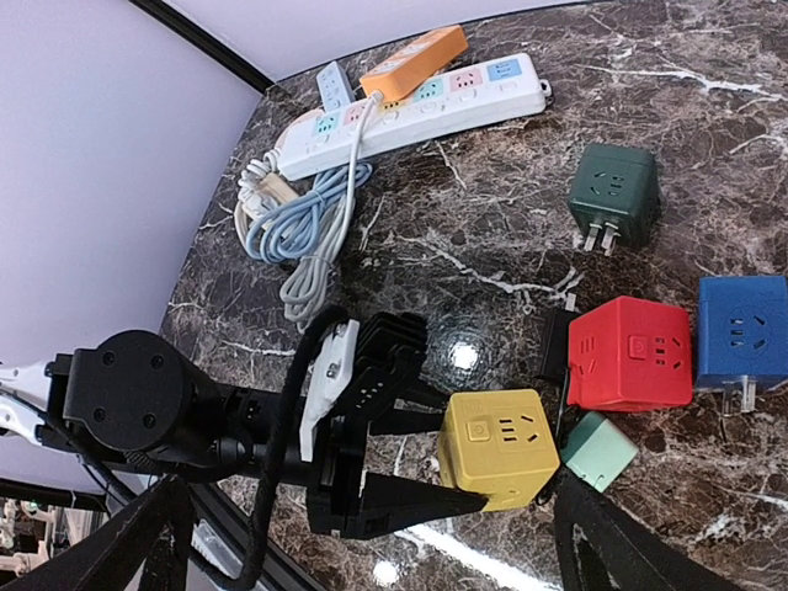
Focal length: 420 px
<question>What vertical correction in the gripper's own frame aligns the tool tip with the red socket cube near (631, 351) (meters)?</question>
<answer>down by 0.025 meters</answer>
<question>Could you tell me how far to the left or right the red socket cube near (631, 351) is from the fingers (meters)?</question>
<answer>right by 0.133 meters</answer>
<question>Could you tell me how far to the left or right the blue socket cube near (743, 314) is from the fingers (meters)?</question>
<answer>right by 0.203 meters</answer>
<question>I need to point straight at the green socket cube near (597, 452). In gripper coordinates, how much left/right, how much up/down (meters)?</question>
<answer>right by 0.138 meters / down by 0.105 meters</answer>
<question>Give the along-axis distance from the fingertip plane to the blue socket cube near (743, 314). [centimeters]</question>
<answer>9.5 centimeters</answer>
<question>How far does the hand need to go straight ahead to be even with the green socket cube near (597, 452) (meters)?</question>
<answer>0.108 meters</answer>
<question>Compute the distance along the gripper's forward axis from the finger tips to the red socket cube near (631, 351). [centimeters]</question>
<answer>10.5 centimeters</answer>
